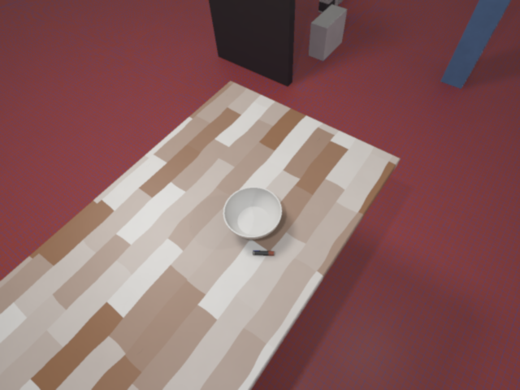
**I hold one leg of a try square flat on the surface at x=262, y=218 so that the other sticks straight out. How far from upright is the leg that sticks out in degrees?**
Roughly 0°.

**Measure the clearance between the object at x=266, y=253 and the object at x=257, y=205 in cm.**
Roughly 2.3cm.

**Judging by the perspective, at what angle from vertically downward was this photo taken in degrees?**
Roughly 33°.

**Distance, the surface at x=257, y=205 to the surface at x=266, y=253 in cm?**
Roughly 11.6cm.

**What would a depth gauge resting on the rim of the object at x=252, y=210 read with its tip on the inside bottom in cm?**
Roughly 4.1cm.

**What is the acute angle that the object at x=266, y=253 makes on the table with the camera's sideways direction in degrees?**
Roughly 3°.

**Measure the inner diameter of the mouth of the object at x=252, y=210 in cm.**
Roughly 11.7cm.

